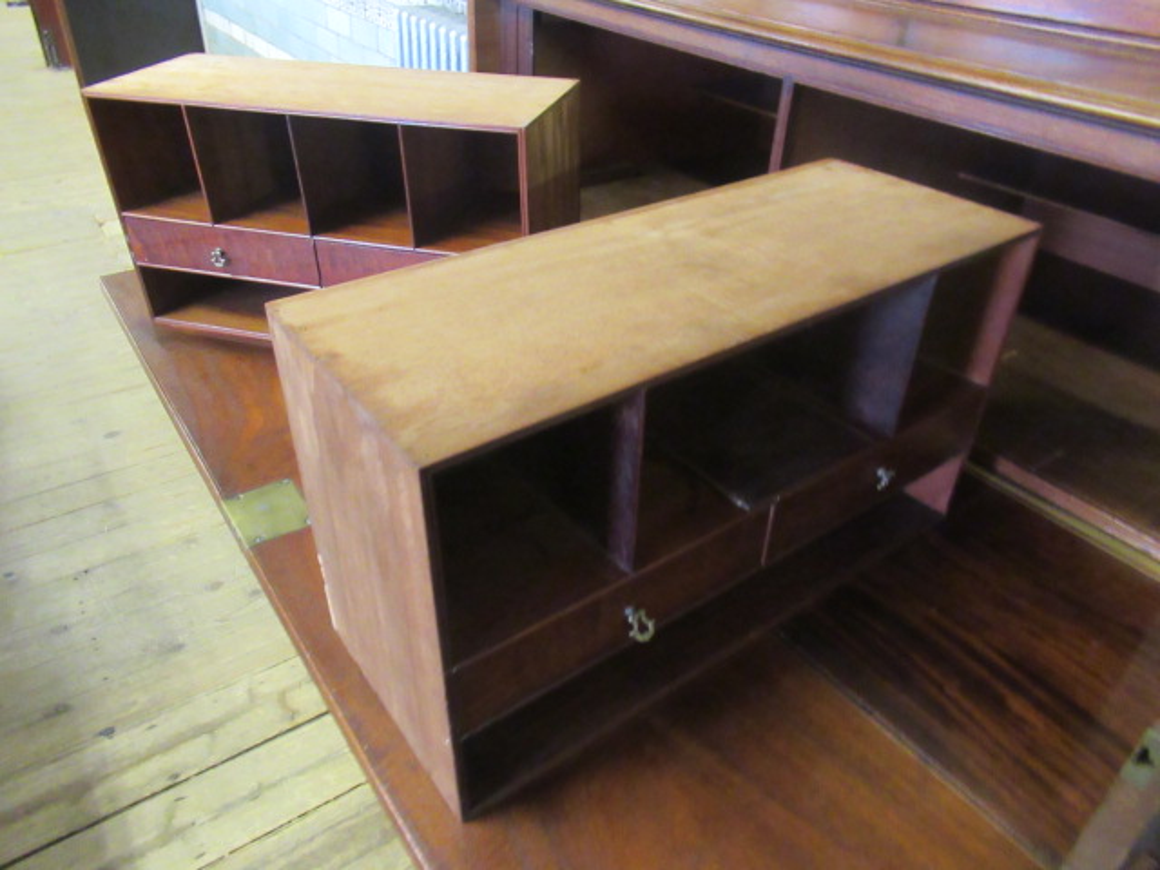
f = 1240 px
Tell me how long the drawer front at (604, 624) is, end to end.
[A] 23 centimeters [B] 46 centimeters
A
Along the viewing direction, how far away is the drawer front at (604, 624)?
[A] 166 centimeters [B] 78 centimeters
B
